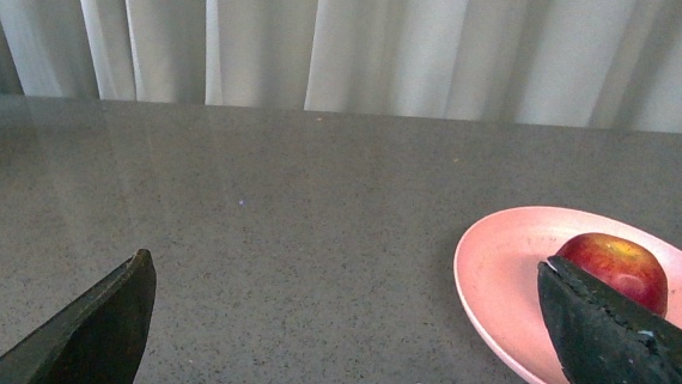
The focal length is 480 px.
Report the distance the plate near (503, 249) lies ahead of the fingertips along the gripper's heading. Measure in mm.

279

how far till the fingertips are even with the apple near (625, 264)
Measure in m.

0.188

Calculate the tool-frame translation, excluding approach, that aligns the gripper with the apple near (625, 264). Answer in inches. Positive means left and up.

(-9.1, -6.5)

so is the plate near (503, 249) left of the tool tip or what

no

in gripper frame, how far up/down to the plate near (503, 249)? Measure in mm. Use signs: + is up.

-225

